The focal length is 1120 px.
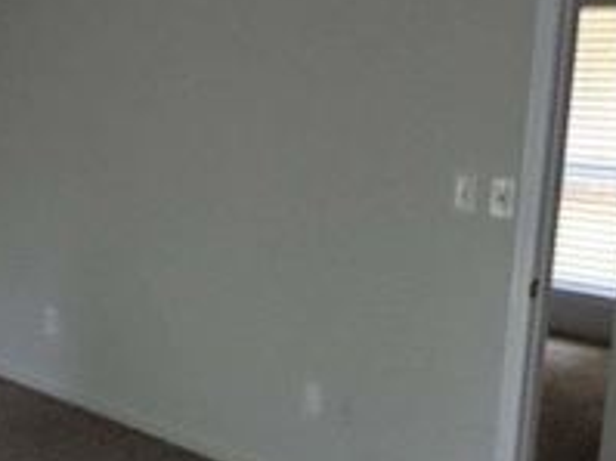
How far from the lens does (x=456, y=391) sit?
3810 mm

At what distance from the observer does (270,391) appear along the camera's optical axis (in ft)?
14.2

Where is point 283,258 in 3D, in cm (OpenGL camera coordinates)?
(-10, -10, -426)

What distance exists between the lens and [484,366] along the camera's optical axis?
374cm

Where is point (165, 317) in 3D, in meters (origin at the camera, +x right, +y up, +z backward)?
(-0.59, -0.36, -4.68)

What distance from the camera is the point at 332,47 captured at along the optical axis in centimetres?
404

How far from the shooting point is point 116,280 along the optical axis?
4865 mm

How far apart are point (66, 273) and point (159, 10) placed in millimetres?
1301

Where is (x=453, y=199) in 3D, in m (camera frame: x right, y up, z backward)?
(0.44, 0.10, -3.77)

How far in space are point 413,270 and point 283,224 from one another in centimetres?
57

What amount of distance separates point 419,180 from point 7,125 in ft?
7.61

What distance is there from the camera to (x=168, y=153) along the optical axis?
460 cm

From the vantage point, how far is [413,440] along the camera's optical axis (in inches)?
155

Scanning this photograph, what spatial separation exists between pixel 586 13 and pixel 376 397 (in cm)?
396

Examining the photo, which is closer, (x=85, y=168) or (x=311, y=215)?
(x=311, y=215)

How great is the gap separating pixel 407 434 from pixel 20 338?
222 cm

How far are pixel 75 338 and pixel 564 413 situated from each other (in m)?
2.40

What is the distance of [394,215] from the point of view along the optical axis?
3.93 metres

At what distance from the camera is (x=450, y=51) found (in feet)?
12.3
